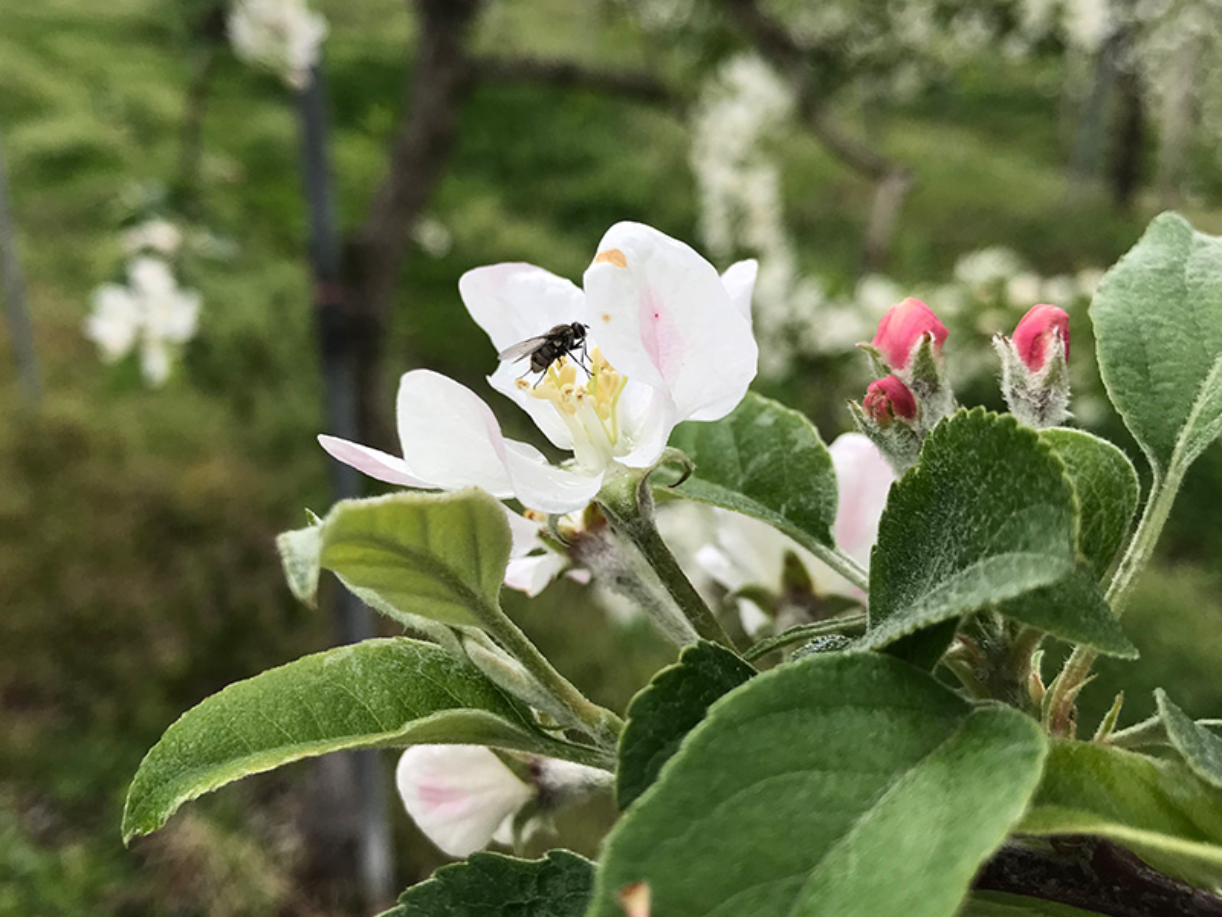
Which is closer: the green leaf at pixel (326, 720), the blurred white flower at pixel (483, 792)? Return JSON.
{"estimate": "green leaf"}

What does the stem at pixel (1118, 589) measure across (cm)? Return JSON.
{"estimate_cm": 0.2}

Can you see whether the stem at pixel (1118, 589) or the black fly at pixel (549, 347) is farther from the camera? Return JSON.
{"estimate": "black fly"}

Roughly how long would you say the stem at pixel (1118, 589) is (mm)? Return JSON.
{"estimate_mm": 27}

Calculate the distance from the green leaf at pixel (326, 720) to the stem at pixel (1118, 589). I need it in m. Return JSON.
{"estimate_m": 0.070}

